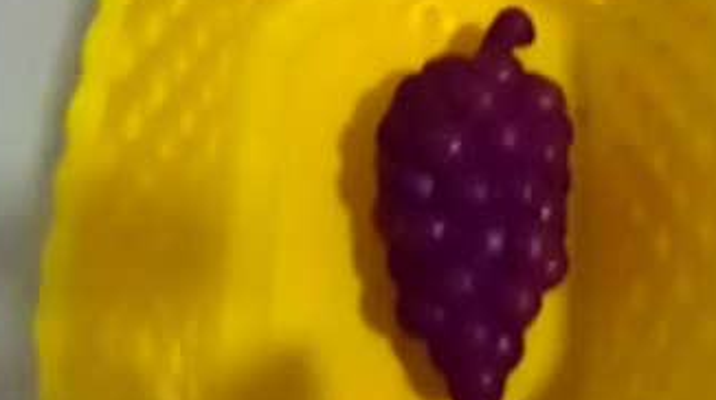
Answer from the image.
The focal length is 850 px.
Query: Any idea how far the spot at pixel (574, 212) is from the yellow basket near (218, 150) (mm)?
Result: 137mm
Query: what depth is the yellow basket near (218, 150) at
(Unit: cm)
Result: 30.1cm
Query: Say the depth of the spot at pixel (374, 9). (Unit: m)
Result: 0.329m
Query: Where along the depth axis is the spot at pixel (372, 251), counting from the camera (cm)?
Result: 30.4cm
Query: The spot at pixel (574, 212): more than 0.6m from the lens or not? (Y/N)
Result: N
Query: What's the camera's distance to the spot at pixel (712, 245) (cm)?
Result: 24.3cm
